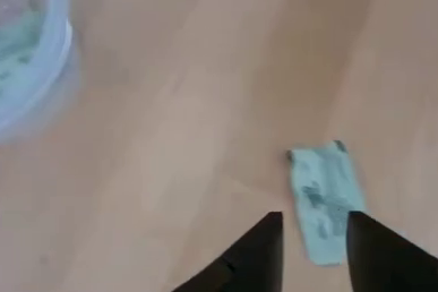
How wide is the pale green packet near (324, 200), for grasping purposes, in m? It's about 0.037 meters across.
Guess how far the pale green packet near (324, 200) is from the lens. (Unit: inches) Close to 7.5 inches.
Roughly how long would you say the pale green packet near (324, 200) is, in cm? 6.1 centimeters end to end.
